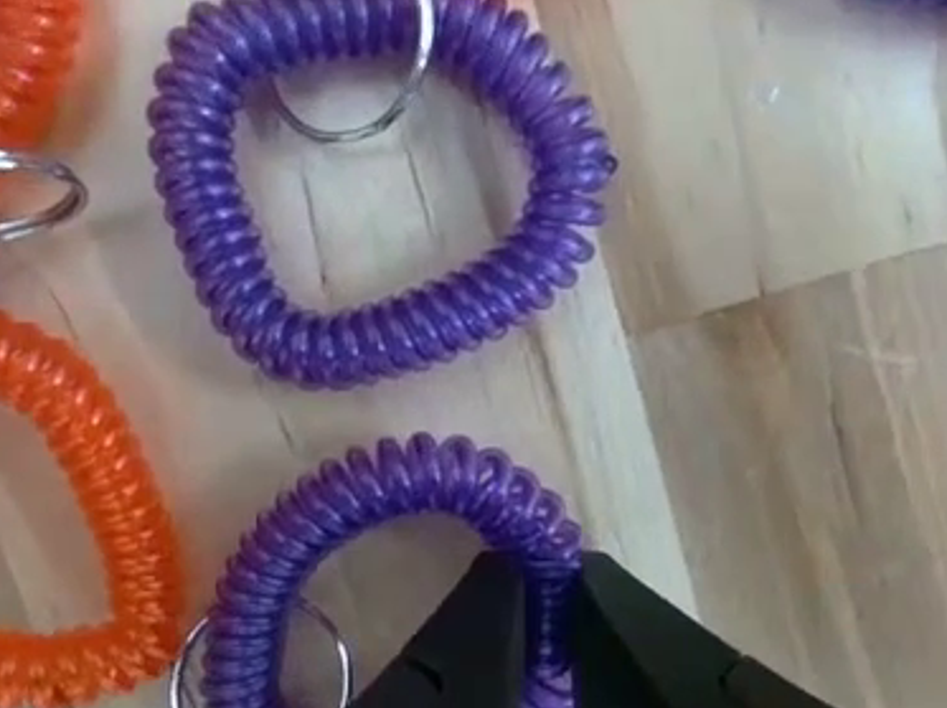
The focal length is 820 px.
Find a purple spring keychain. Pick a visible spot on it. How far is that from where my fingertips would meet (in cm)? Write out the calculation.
Where the fingertips would meet: pixel (554, 582), depth ≈ 10.9 cm
Purple spring keychain: pixel (275, 31), depth ≈ 9.1 cm
Ahead = object depth - fingertip depth = 9.1 - 10.9 = -1.8 cm
Right of the fingertips ≈ -3.3 cm
Down from the fingertips ≈ -6.4 cm
Straight-line distance = √(ahead² + right² + down²) = √((-1.8)² + (-3.3)² + (-6.4)²) = 7.4 cm
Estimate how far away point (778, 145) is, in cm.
10.0
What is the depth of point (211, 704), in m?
0.10
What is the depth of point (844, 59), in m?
0.10
